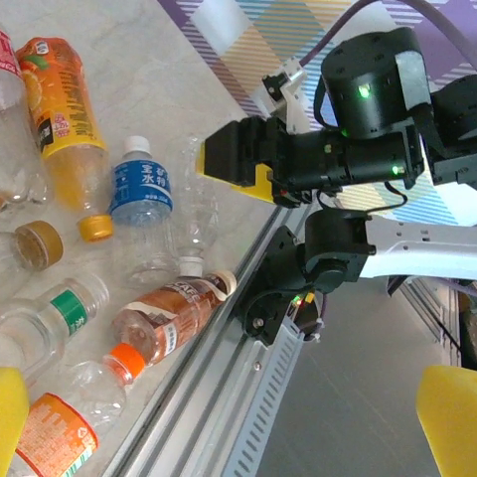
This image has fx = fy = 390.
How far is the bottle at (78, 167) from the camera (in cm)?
37.9
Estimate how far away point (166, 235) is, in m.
0.422
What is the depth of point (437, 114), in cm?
31.3
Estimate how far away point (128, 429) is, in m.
0.342
